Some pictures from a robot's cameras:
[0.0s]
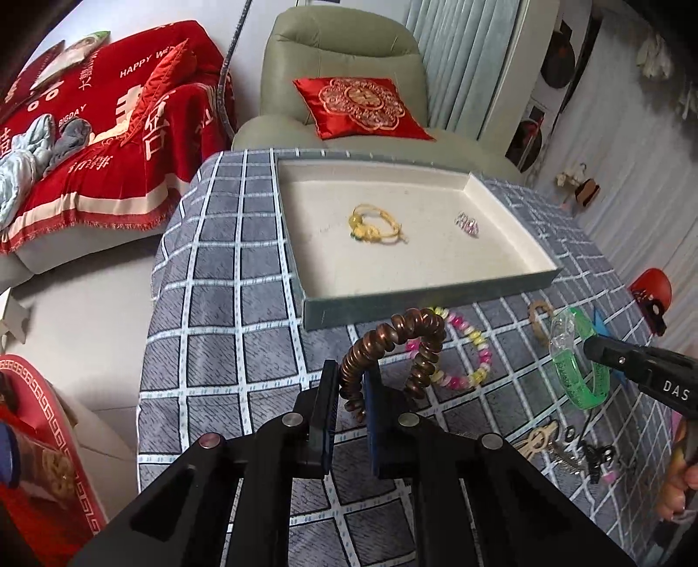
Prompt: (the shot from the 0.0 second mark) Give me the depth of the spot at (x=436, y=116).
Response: 108.8 cm

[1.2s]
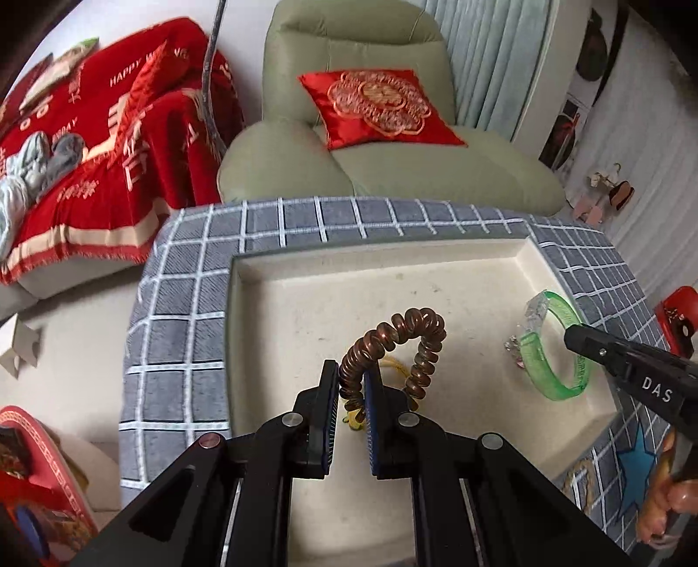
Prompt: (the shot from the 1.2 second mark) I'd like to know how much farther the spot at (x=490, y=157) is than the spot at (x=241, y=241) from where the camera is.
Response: 41.8 cm

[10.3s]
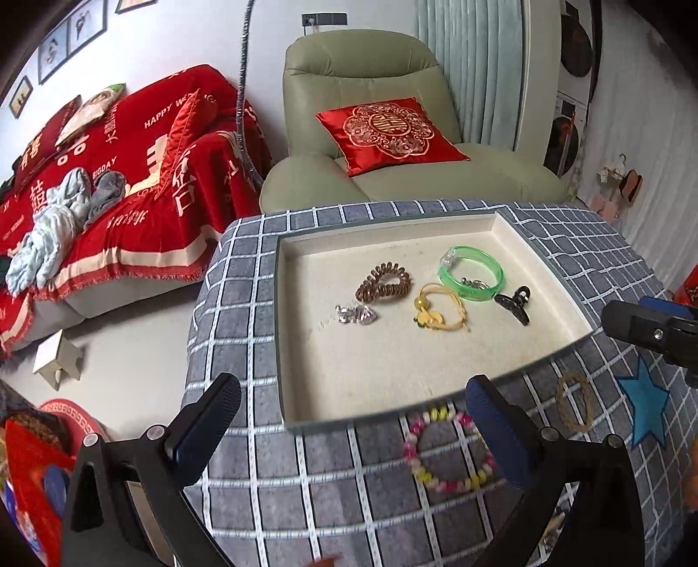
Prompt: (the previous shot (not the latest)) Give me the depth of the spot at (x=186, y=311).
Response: 18.4 cm

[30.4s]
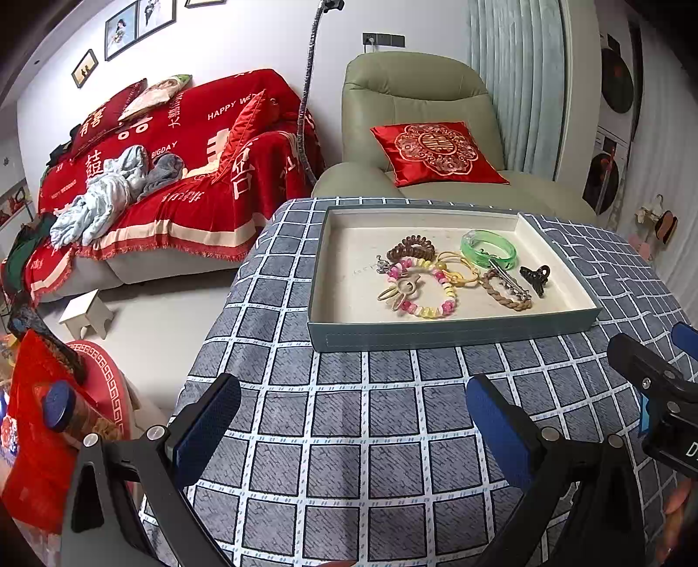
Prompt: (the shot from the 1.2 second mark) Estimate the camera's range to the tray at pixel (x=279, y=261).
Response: 19.5 cm

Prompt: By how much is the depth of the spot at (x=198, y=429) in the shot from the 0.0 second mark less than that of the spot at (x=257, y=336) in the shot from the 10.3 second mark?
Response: 11.6 cm

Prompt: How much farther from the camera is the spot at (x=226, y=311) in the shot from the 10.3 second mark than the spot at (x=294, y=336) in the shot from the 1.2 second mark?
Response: 7.1 cm

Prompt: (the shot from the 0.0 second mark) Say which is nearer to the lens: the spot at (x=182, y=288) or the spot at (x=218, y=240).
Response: the spot at (x=182, y=288)

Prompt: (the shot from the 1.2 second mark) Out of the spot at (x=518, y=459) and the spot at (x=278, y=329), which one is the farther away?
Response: the spot at (x=278, y=329)

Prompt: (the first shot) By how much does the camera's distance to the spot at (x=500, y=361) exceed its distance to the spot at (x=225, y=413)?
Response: 5.4 cm

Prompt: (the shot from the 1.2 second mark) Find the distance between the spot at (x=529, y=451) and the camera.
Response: 14.4 cm

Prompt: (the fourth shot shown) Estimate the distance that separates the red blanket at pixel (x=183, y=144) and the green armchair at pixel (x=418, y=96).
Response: 123.8 cm

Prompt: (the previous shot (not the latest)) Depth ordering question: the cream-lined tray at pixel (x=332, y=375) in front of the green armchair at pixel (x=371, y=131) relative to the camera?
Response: yep

